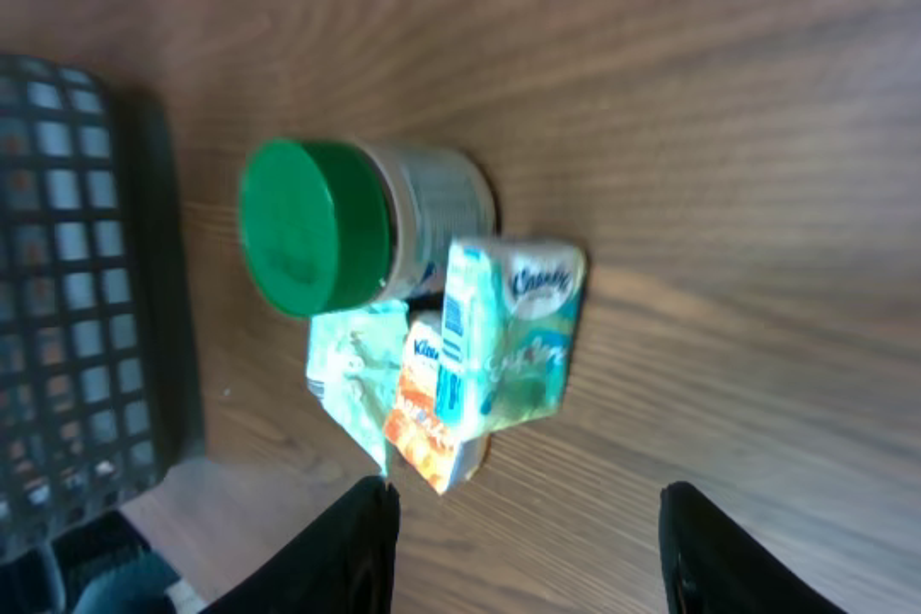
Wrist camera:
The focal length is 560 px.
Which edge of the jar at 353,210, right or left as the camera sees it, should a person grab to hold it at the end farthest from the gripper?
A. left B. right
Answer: A
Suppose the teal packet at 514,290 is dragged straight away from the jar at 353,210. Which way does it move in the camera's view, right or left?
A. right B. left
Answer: A
